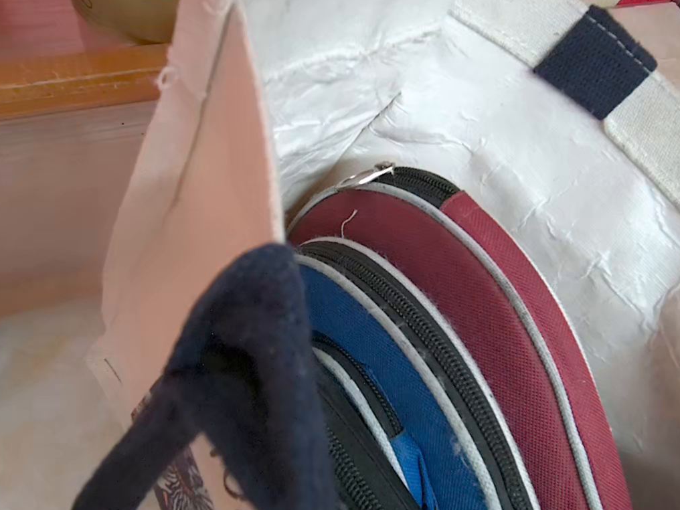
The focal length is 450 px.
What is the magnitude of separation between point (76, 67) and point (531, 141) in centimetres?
21.3

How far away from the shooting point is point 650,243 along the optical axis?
0.576ft

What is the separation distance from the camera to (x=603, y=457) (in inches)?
5.44

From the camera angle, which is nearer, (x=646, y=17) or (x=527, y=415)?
(x=527, y=415)

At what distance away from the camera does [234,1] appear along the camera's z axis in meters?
0.080

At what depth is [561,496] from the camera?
12.6 cm

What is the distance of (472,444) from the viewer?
116 millimetres

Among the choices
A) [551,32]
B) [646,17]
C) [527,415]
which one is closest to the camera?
[527,415]

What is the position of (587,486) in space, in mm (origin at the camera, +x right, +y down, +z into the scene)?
(68, 61, 128)

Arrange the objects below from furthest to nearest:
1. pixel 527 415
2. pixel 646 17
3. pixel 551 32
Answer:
pixel 646 17 → pixel 551 32 → pixel 527 415

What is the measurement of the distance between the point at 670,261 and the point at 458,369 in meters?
0.103

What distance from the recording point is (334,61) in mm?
133

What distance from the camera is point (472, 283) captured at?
0.137 meters

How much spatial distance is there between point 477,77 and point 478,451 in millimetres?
122

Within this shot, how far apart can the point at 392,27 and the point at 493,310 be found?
0.085 meters

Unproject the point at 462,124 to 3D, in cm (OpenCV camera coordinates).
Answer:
(4.7, -4.7, 18.3)

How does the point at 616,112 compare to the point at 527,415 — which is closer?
the point at 527,415

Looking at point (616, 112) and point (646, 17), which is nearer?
point (616, 112)

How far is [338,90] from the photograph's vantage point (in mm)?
145

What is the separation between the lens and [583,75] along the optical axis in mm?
166

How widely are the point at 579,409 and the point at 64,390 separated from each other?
307 mm

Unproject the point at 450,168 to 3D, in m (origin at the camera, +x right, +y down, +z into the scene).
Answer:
(0.046, -0.034, 0.196)

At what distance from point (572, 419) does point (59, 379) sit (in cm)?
31.1
